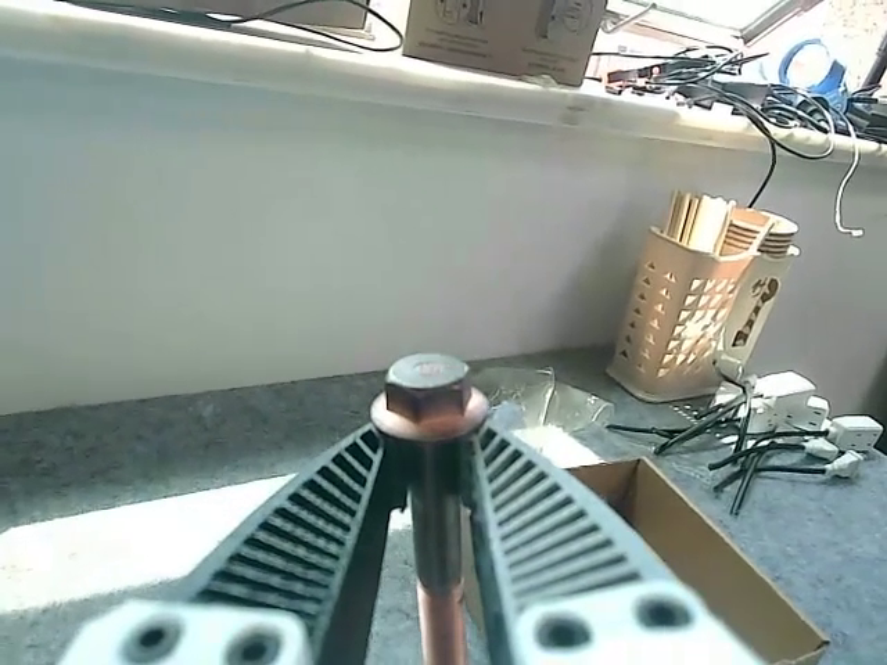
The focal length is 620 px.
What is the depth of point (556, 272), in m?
0.64
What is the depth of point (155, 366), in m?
0.48
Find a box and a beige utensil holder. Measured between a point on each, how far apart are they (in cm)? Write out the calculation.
Box: at (519, 38), depth ≈ 52.6 cm
Beige utensil holder: at (685, 290), depth ≈ 57.0 cm
Offset across the image ≈ 26.1 cm
Depth offset = 57.0 − 52.6 = 4.4 cm
Distance = √(offset across the image² + depth offset²) = √(26.1² + 4.4²) = 26.5 cm
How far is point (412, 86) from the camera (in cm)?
43.9
